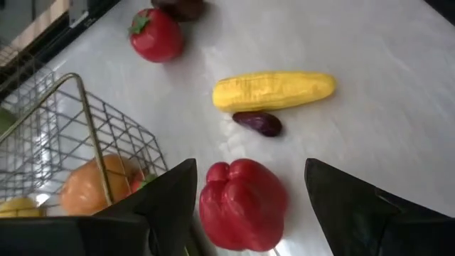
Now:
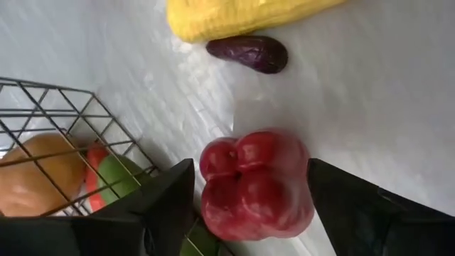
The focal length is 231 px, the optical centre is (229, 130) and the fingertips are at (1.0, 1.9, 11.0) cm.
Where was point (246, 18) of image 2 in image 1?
[256, 100]
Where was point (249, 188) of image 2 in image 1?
[231, 189]
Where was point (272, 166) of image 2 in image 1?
[250, 179]
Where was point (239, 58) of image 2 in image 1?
[250, 123]
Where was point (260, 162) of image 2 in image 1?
[242, 173]
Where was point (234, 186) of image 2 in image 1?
[223, 188]
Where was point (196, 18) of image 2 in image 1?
[228, 96]
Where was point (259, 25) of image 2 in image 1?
[264, 105]
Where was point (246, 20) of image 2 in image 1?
[256, 101]
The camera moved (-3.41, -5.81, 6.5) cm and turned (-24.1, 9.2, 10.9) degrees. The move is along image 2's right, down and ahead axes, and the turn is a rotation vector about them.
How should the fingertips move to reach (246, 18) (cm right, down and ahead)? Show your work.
Same point in image 1: (256, 100)
Lens distortion: small
Without the rotation = (256, 100) rotated by (24.1, -9.2, -10.9) degrees = (202, -13)
Parallax in x = 202 − 246 = -44 px
Pixels from centre = 202 − 229 = -27 px
Depth = (focal length × move right − pixels from centre × move ahead) / parallax = (231 × (-3.41) − (-27) × 6.5) / (-44) = (-787.71 − (-175.5)) / (-44) = -612.21 / (-44) = 13.9 cm
Right of the camera = (x − centre x) × depth / focal length = (246 − 229) × 13.9 / 231 = 1.0 cm
Down from the camera = (y − centre y) × depth / focal length = (18 − 130) × 13.9 / 231 = -6.7 cm
From the fingertips = (right, down, depth) − fingertips = (1.0, -6.7, 13.9) − (1.0, 1.9, 11.0) = (0.0, -8.6, 2.9) cm
Between the fingers? no
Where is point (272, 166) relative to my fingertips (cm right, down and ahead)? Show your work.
Same point in image 1: (250, 179)
Lens distortion: small
Without the rotation = (250, 179) rotated by (24.1, -9.2, -10.9) degrees = (212, 79)
Parallax in y = 79 − 166 = -87 px
Pixels from centre = 79 − 130 = -51 px
Depth = (focal length × move down − pixels from centre × move ahead) / parallax = (231 × (-5.81) − (-51) × 6.5) / (-87) = (-1342.11 − (-331.5)) / (-87) = -1010.61 / (-87) = 11.6 cm
Right of the camera = (x − centre x) × depth / focal length = (272 − 229) × 11.6 / 231 = 2.2 cm
Down from the camera = (y − centre y) × depth / focal length = (166 − 130) × 11.6 / 231 = 1.8 cm
From the fingertips = (right, down, depth) − fingertips = (2.2, 1.8, 11.6) − (1.0, 1.9, 11.0) = (1.2, -0.1, 0.6) cm
Between the fingers? maybe
